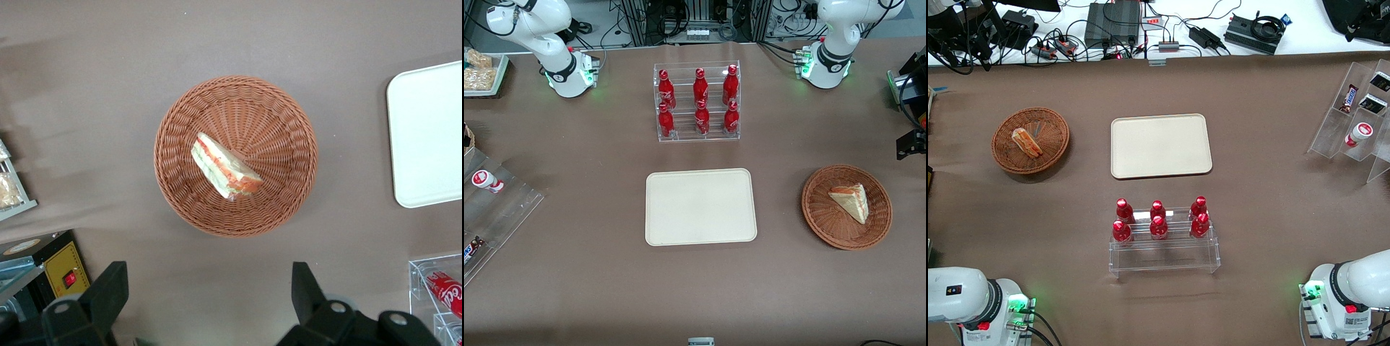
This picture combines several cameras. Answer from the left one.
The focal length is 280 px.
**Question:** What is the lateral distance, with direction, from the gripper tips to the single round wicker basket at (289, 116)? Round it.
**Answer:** 11 centimetres right.

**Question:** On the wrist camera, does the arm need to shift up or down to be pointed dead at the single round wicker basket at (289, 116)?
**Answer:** Up.

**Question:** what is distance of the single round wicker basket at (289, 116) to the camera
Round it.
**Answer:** Approx. 50 centimetres.

